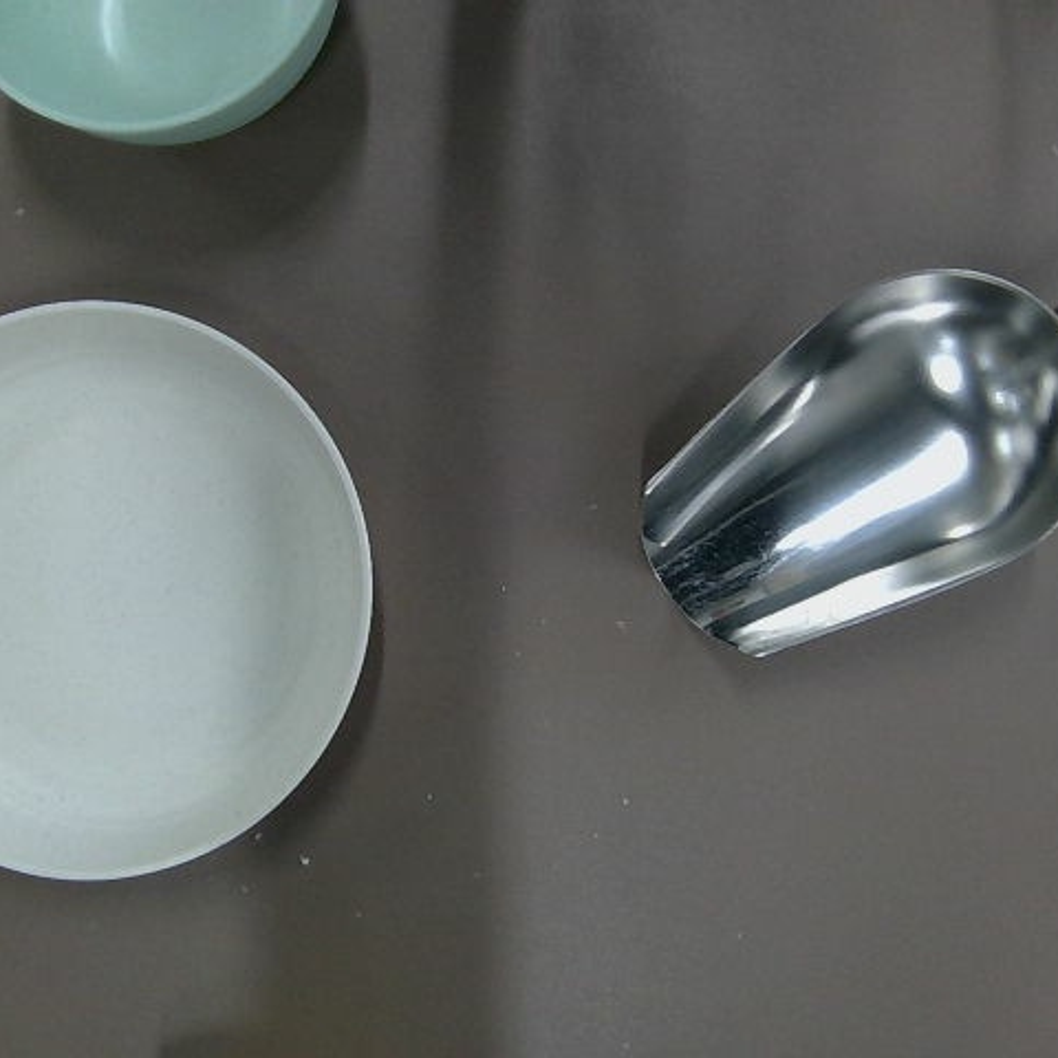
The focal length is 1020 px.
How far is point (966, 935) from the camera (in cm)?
35.1
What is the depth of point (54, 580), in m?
0.373
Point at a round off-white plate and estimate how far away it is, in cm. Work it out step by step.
Location: (91, 585)
Edge pixels: (96, 303), (96, 880)
Size in the image = 880 - 303 = 577 px
Real size ~ 20.1 cm
Depth = focal length * real size / size in the image = 1020 * 20.1 / 577 = 35.5 cm
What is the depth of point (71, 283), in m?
0.378
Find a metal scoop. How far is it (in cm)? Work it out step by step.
Location: (878, 455)
Edge pixels: (900, 278), (1008, 563)
Size in the image = sqrt((1008 - 900)**2 + (563 - 278)**2) = 305 px
Real size ~ 9.5 cm
Depth = focal length * real size / size in the image = 1020 * 9.5 / 305 = 31.8 cm
